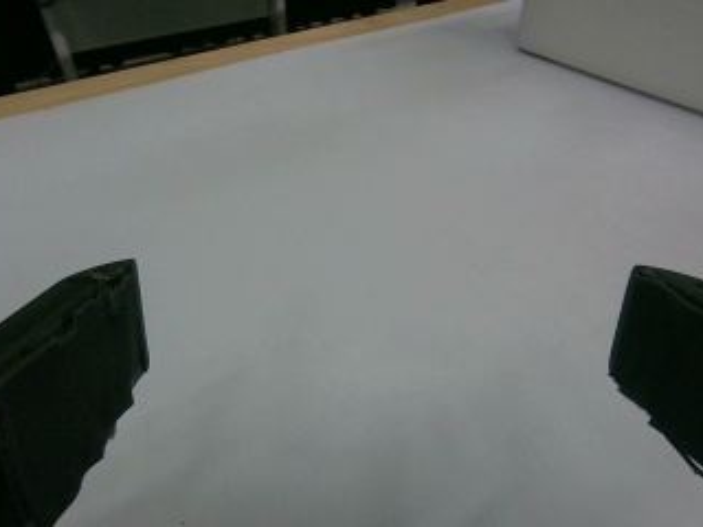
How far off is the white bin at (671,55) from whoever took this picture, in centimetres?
Looks like 35.5 cm.
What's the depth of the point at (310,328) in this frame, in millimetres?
About 200 mm.
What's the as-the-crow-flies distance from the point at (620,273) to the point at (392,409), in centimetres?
It's about 13.6 cm.
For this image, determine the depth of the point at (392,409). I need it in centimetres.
17.4 cm, roughly.
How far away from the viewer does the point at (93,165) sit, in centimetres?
It's 28.8 cm away.
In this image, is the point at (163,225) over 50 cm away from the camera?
No.
